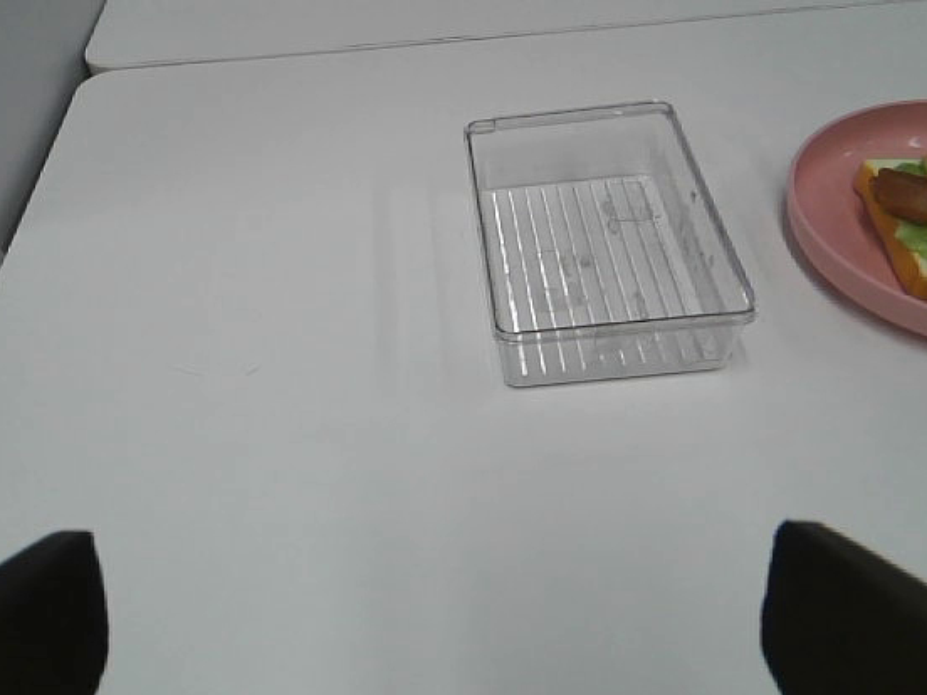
Q1. Identify whether the bread slice is left or right of the gripper in the image.
A1. Right.

